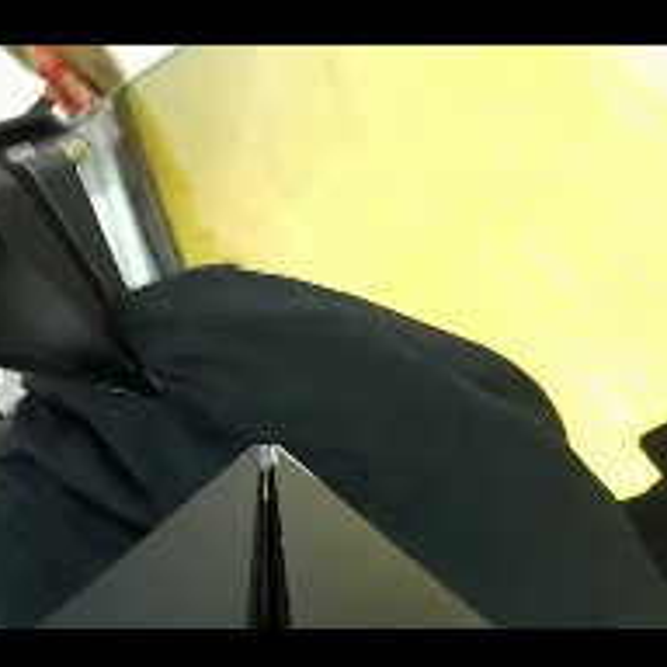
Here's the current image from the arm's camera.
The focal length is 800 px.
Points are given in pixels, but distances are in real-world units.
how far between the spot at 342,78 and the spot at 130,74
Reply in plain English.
Between the spot at 342,78 and the spot at 130,74, the distance is 36.9 cm.
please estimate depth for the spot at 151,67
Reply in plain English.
The distance between the camera and the spot at 151,67 comes out to 99.4 cm.
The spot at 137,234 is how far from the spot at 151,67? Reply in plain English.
The direct distance between the spot at 151,67 and the spot at 137,234 works out to 31.9 cm.
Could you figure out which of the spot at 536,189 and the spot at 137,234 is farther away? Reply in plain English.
Of the spot at 536,189 and the spot at 137,234, the more distant from the viewpoint is the spot at 137,234.
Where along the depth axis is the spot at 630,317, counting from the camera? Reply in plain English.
The spot at 630,317 has a depth from the camera of 48.8 cm.
